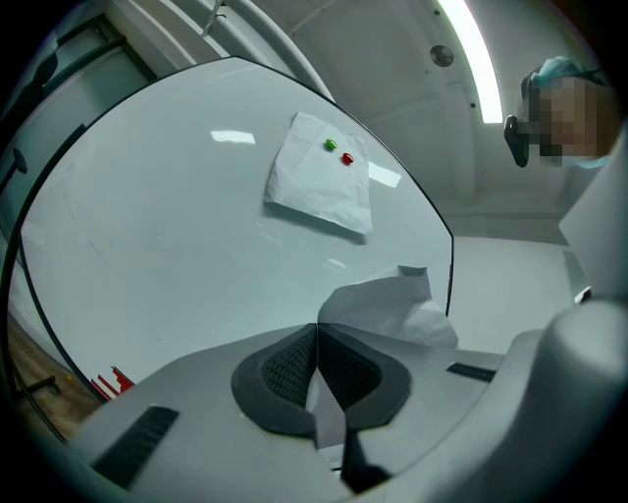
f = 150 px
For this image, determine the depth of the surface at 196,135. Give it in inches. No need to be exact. Around 7 inches.
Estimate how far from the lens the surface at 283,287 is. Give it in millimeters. Its depth is about 199 millimeters.
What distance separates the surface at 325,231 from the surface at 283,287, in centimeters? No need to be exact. ~11 centimeters
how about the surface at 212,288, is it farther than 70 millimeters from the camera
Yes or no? Yes.
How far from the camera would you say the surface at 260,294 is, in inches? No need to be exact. 7 inches from the camera.
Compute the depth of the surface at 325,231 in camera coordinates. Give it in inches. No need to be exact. I'd say 10 inches.
